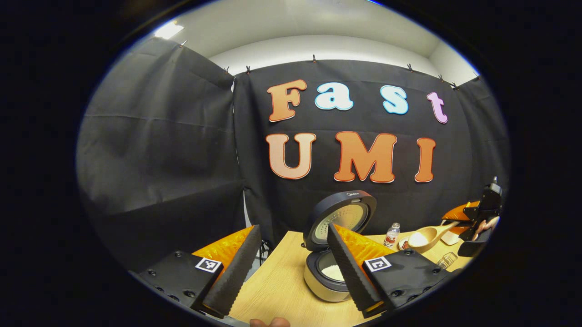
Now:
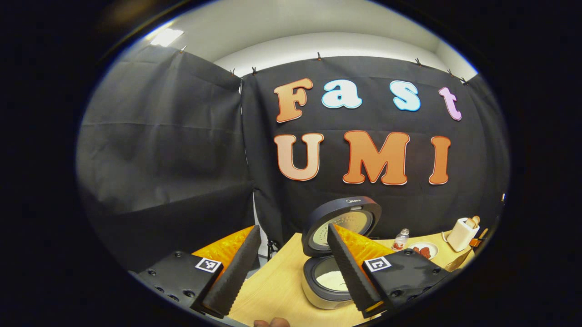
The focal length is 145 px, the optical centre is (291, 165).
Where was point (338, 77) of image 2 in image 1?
[332, 80]
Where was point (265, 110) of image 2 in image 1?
[257, 109]
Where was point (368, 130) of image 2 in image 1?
[359, 131]
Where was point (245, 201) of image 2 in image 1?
[236, 200]
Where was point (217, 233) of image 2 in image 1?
[210, 233]
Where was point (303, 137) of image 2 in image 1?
[296, 136]
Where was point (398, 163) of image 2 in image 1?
[386, 162]
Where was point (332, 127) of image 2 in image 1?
[324, 127]
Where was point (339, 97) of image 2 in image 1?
[332, 99]
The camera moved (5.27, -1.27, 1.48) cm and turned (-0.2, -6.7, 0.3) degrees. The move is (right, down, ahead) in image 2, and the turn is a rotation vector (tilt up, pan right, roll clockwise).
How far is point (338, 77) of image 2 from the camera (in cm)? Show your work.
Match in image 1: (332, 80)
Lens distortion: too large to triangulate
Depth by eye: about 70.2 cm
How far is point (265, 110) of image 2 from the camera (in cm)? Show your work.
Match in image 1: (257, 109)
Lens distortion: too large to triangulate
Depth by eye: about 92.4 cm
